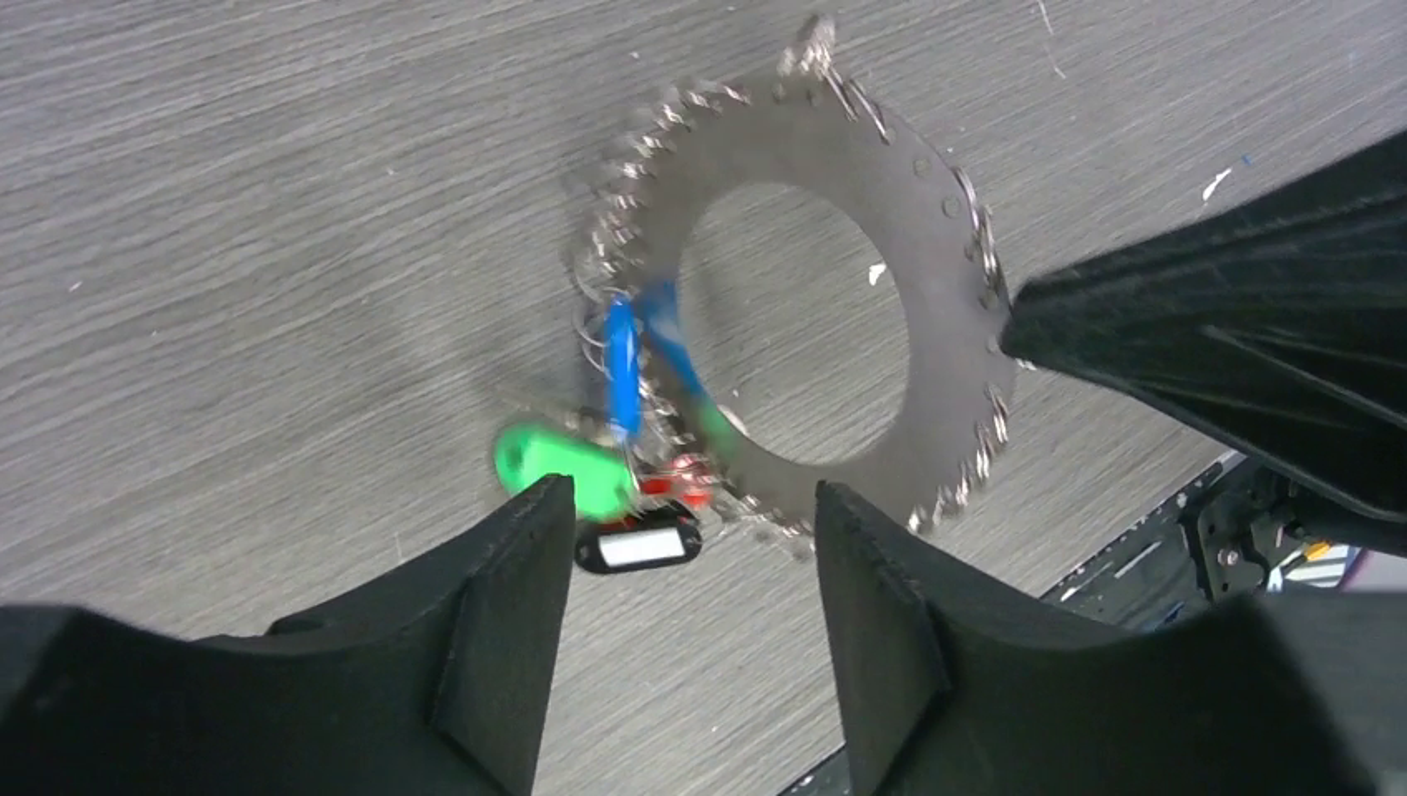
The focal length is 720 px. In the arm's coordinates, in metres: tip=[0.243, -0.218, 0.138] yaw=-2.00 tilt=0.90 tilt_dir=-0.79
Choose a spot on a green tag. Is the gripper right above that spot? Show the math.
Green tag: at (535, 451)
Spot straight below the gripper: (565, 438)
Offset right in the image ≈ -0.011 m
Offset up in the image ≈ -0.004 m
Image right, in the arm's axes = (cos(yaw), sin(yaw)) = (cos(-2.00), sin(-2.00)) = (-0.416, -0.909)
Image up, in the arm's axes = (-sin(yaw), cos(yaw)) = (0.909, -0.416)
Move = offset right * image right + offset up * image up = -0.011 * (-0.416, -0.909) + (-0.004) * (0.909, -0.416) = (0.001, 0.012) m
New position = tip + move = (0.243, -0.218) + (0.001, 0.012) = (0.244, -0.206) m
Length of the move = sqrt(0.001^2 + 0.012^2) = 0.012 m
Lined up (within 0.02 m)? 0.012 < 0.02, so yes
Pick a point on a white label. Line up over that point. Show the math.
White label: at (652, 546)
Spot straight below the gripper: (565, 438)
Offset right in the image ≈ 0.029 m
Offset up in the image ≈ -0.039 m
Image right, in the arm's axes = (cos(yaw), sin(yaw)) = (cos(-2.00), sin(-2.00)) = (-0.416, -0.909)
Image up, in the arm's axes = (-sin(yaw), cos(yaw)) = (0.909, -0.416)
Move = offset right * image right + offset up * image up = 0.029 * (-0.416, -0.909) + (-0.039) * (0.909, -0.416) = (-0.048, -0.010) m
New position = tip + move = (0.243, -0.218) + (-0.048, -0.010) = (0.195, -0.228) m
Length of the move = sqrt((-0.048)^2 + (-0.010)^2) = 0.049 m
Lined up before the move (within 0.02 m)? 0.049 >= 0.02, so no
